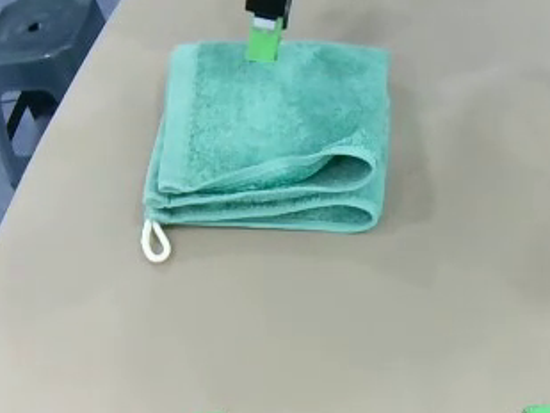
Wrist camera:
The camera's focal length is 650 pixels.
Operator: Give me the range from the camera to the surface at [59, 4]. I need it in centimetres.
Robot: Around 146.6 centimeters
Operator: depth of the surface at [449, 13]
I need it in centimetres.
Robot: Around 59.1 centimeters
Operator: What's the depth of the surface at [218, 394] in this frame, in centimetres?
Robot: Around 37.4 centimeters
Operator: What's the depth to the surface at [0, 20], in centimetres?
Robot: Around 145.8 centimeters
